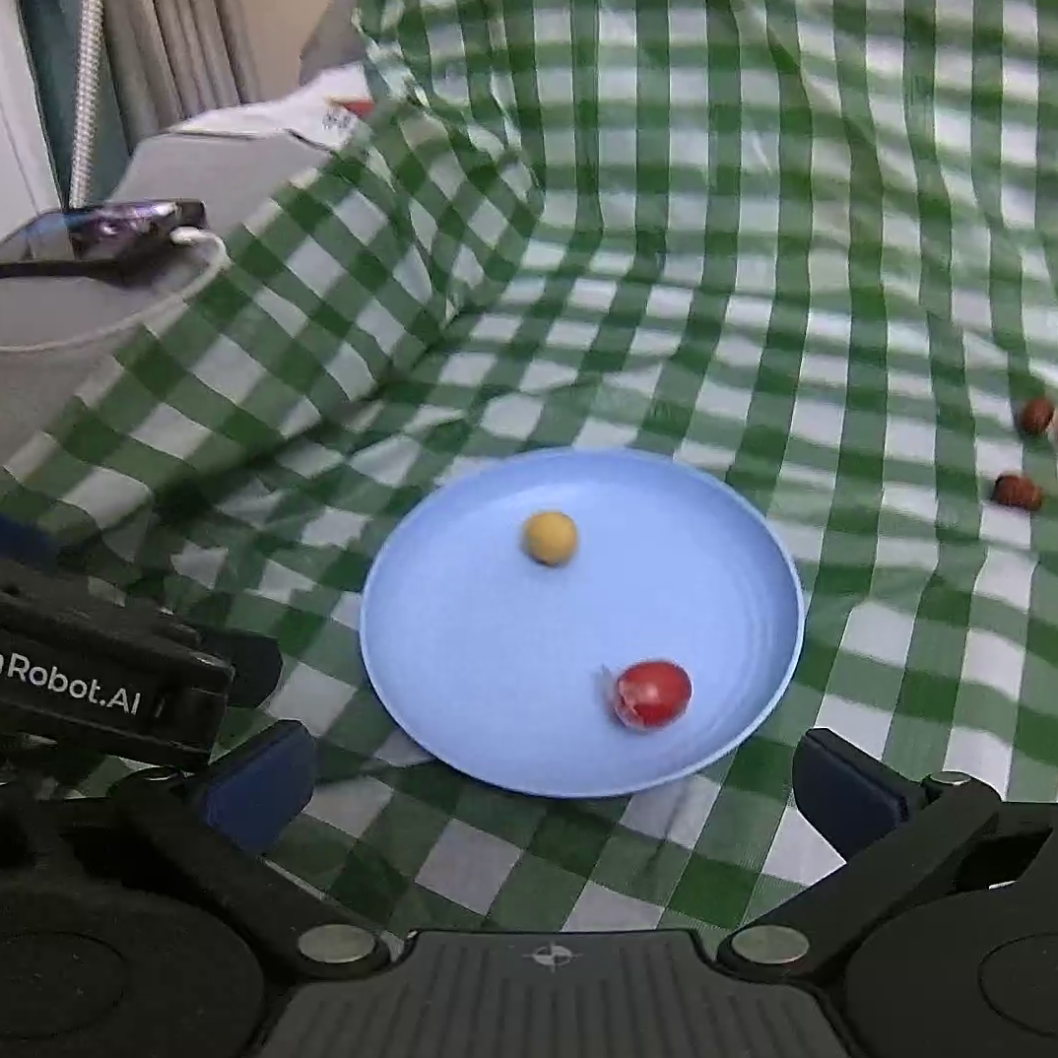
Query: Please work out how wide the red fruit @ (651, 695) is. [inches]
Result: ~1.3 in
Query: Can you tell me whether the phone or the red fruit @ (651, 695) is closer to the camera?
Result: the red fruit
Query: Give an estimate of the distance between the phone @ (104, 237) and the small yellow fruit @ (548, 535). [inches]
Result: ~12.3 in
